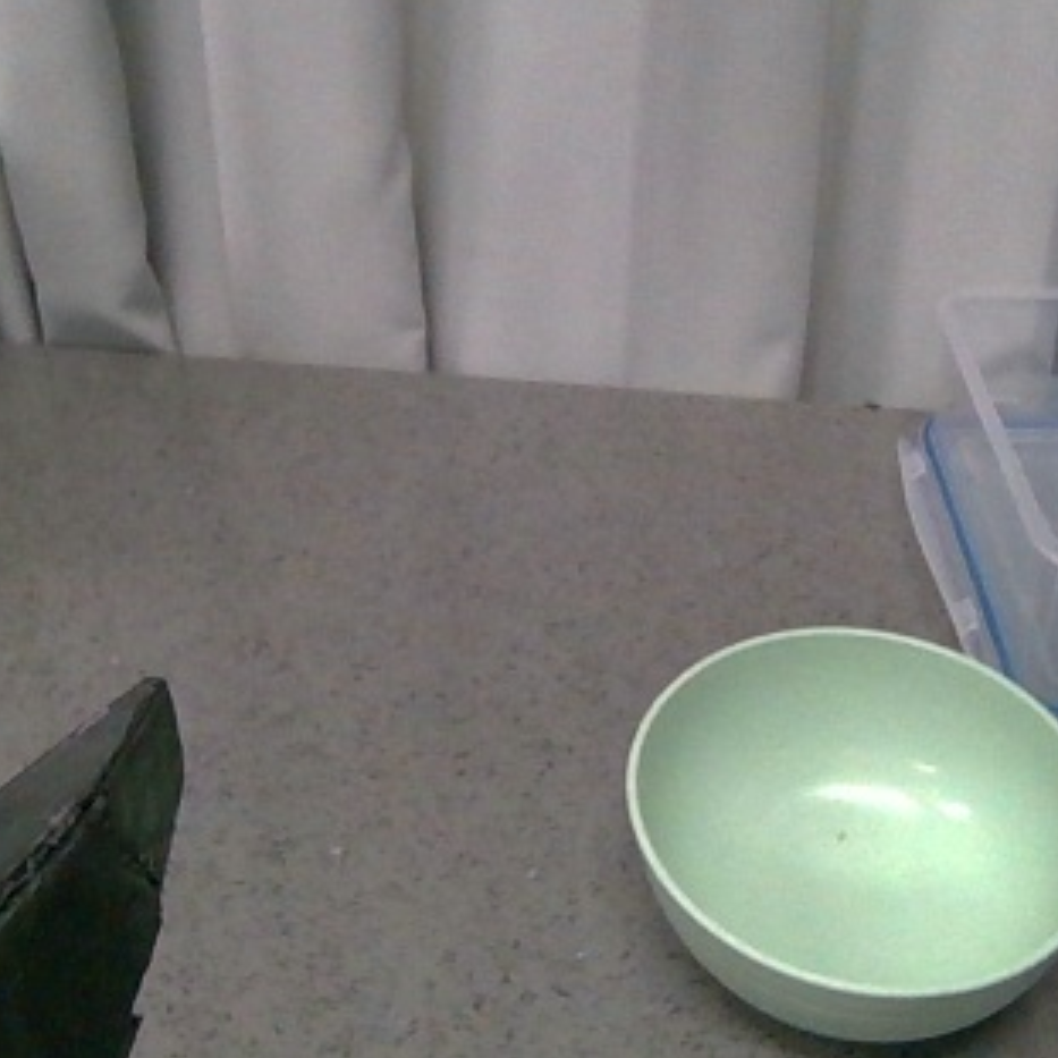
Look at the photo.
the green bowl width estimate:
133mm
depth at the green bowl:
433mm
